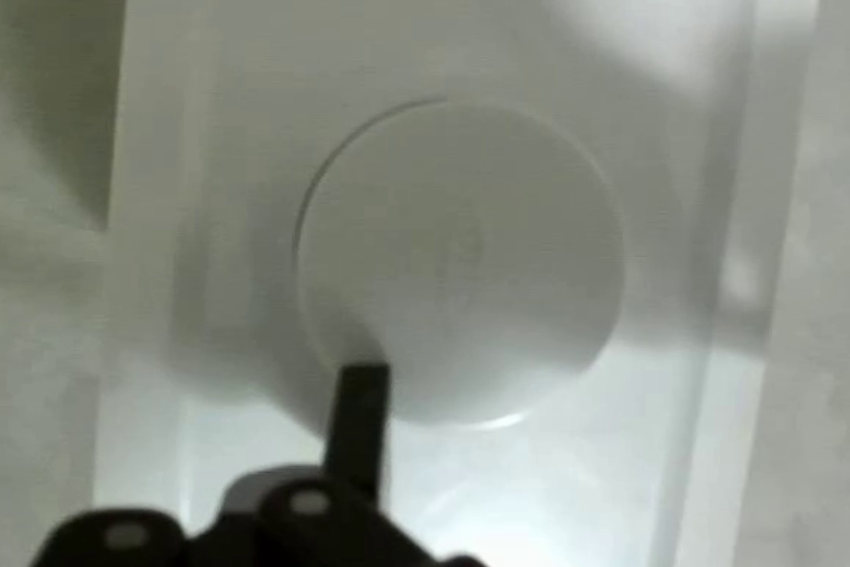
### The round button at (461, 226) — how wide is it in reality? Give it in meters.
Around 0.054 m, I'd say.

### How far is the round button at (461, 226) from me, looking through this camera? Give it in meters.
The round button at (461, 226) sits about 0.177 m away.

